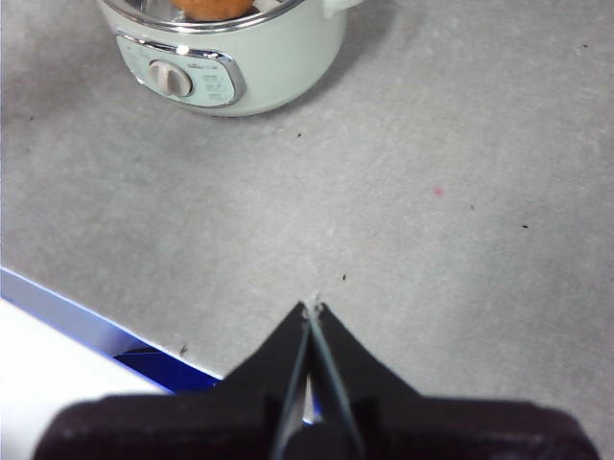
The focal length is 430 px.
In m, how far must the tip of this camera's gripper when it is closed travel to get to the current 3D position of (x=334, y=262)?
0.300

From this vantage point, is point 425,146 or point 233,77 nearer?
point 233,77

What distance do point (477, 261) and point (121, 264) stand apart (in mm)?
347

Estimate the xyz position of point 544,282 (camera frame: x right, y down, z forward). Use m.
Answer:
(0.216, 0.051, 0.409)

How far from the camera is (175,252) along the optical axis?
16.98 inches

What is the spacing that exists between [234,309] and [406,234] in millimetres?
182

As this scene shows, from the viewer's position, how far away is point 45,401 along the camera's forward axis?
1.259 feet

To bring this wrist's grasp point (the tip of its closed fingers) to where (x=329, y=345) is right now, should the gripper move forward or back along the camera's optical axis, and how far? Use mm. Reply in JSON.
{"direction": "back", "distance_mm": 24}

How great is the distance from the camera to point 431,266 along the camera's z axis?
1.369 feet

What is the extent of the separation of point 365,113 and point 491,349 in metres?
0.272

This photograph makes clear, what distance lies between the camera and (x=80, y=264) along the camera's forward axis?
42.9cm

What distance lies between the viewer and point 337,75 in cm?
49.5

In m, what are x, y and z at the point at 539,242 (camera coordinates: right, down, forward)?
(0.218, 0.014, 0.421)

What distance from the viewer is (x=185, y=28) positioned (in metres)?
0.355

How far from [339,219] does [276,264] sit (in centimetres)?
7.7

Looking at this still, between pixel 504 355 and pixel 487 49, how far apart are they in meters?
0.340

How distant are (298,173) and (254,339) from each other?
175 millimetres

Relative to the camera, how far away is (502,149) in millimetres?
456

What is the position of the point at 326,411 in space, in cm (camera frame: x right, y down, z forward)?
(0.3, 4.2, 10.0)

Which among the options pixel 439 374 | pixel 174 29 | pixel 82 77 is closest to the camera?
pixel 174 29

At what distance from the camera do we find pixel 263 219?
44.0 centimetres

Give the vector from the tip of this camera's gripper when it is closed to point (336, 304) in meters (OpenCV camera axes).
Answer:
(0.020, 0.042, 0.286)

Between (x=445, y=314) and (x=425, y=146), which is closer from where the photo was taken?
(x=445, y=314)

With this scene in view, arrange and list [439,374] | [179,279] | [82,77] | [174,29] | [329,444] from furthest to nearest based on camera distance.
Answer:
[82,77] → [179,279] → [439,374] → [174,29] → [329,444]

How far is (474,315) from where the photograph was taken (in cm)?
40.1

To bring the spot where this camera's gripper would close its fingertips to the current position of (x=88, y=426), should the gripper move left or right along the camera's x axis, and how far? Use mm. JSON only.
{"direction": "left", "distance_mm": 28}

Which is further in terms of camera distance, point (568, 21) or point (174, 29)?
point (568, 21)
